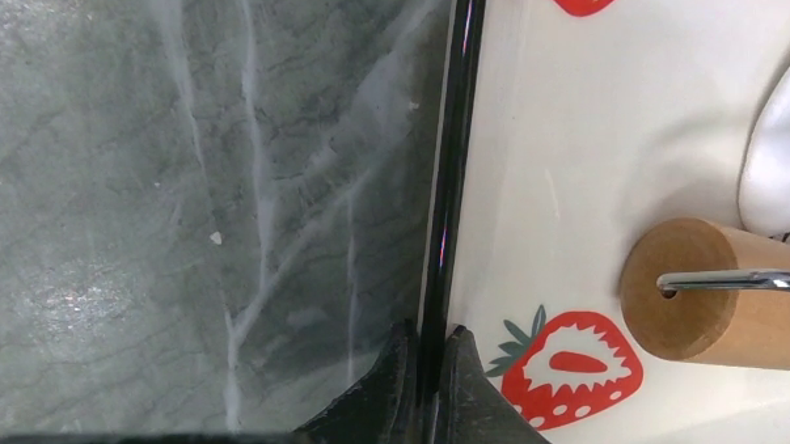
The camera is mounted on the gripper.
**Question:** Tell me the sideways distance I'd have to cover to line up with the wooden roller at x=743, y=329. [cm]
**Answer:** right: 8.0

